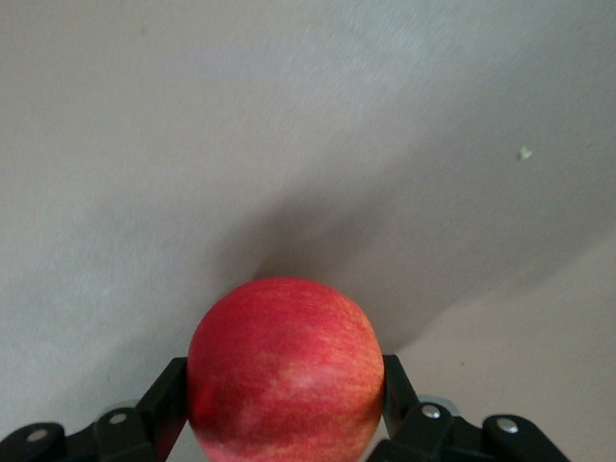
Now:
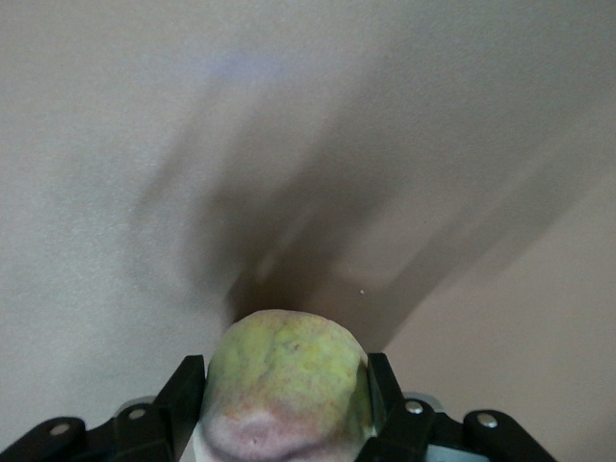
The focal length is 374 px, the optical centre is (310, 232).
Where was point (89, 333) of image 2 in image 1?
out of view
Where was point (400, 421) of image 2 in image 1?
on the gripper
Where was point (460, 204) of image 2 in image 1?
out of view
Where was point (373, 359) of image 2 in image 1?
on the gripper
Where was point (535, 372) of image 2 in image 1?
out of view
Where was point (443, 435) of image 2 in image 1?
on the gripper
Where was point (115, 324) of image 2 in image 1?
out of view
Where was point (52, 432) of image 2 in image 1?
on the gripper
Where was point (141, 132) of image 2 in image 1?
out of view
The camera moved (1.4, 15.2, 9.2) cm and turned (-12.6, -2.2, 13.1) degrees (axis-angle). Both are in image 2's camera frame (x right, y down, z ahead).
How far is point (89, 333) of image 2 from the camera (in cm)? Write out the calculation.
Match in image 1: out of view, so can't triangulate
Depth by eye ≈ 17.7 cm
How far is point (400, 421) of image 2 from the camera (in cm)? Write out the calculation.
Match in image 1: it moves with the camera, so can't triangulate
Depth by eye ≈ 10.4 cm
